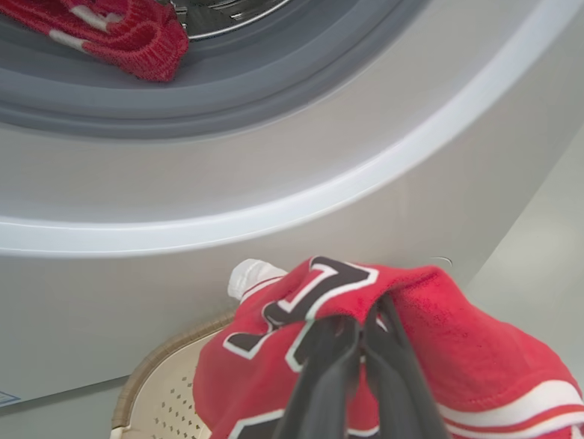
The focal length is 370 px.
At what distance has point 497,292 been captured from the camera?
439 millimetres

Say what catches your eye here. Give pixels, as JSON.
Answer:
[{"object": "clothes", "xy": [475, 350]}]

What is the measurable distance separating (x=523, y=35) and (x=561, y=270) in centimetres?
42.2

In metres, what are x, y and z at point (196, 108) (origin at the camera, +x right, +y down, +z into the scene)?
(-0.043, -0.051, 0.179)

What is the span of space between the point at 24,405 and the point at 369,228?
14.43 inches

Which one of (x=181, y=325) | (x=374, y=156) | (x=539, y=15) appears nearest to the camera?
(x=539, y=15)

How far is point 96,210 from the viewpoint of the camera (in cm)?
21.8

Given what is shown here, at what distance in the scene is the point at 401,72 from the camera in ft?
0.611

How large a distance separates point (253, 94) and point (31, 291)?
173mm

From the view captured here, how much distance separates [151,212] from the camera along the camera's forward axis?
0.744ft

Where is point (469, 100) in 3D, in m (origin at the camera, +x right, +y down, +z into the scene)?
(0.101, -0.069, 0.197)

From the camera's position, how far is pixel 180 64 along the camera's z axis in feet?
0.620

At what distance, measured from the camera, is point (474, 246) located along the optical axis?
334 mm

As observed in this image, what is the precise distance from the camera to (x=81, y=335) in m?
0.286

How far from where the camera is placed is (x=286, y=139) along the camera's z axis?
206 millimetres

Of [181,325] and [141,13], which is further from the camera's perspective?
[181,325]

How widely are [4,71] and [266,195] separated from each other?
0.131 metres

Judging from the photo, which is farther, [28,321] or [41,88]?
[28,321]
